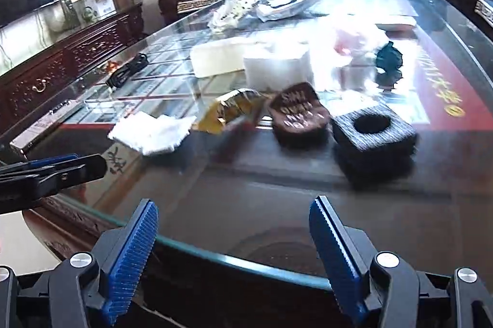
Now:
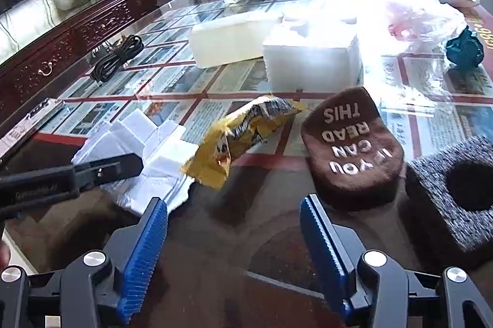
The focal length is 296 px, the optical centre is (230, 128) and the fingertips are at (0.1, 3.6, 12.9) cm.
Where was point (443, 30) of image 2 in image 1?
[371, 45]
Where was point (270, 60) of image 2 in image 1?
[248, 69]
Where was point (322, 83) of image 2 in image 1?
[283, 84]
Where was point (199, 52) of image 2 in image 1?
[197, 65]
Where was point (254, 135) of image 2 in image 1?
[238, 109]
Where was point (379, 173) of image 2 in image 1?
[315, 125]
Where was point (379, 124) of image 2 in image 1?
[317, 103]
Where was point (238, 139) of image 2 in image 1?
[229, 109]
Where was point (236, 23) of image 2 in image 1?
[224, 45]
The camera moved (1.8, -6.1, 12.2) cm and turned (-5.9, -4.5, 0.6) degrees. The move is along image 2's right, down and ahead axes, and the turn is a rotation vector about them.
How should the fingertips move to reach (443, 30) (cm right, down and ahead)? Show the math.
In image 1: (371, 45)
Lens distortion: too large to triangulate
Depth by eye ≈ 22.4 cm
Right of the camera ≈ 21.0 cm
Down from the camera ≈ -9.6 cm
Offset = (right, down, depth) - fingertips = (21.0, -9.6, 22.4) - (0.1, 3.6, 12.9) = (20.9, -13.2, 9.5) cm
Between the fingers? no
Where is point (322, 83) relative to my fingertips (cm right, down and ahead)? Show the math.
In image 1: (283, 84)
Lens distortion: small
Without the rotation = (283, 84) rotated by (5.9, 4.5, -0.6) degrees = (308, 50)
Disparity in y = 50 - 83 = -33 px
Pixels from centre = 50 - 128 = -78 px
Depth = (focal length * move down - pixels from centre * move ahead) / disparity = (296 * (-6.1) - (-78) * 12.2) / (-33) = (-1805.6 - (-951.6)) / (-33) = -854 / (-33) = 25.9 cm
Right of the camera ≈ 8.5 cm
Down from the camera ≈ -4.1 cm
Offset = (right, down, depth) - fingertips = (8.5, -4.1, 25.9) - (0.1, 3.6, 12.9) = (8.4, -7.7, 13.0) cm
Between the fingers? no
